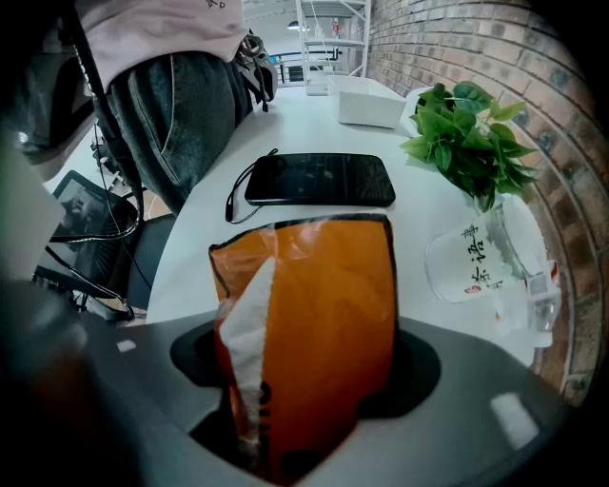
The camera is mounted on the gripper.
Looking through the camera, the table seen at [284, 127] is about 0.231 m away.
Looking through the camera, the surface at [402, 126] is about 0.223 m away.
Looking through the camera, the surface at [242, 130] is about 0.242 m away.
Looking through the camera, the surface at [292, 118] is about 0.248 m away.
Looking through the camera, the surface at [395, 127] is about 0.214 m away.
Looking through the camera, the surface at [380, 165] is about 0.158 m away.
